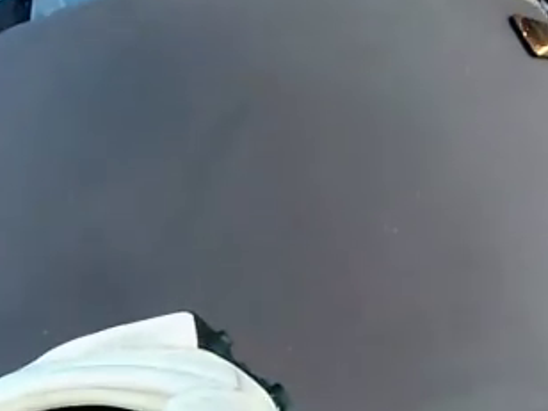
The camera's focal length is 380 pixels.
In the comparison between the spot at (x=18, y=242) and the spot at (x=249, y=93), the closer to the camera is the spot at (x=18, y=242).
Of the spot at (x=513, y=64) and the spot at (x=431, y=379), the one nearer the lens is the spot at (x=431, y=379).
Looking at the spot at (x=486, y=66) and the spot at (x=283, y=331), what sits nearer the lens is the spot at (x=283, y=331).
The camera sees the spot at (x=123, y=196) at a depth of 297 millimeters.
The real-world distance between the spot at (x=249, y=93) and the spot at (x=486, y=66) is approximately 312 millimeters.
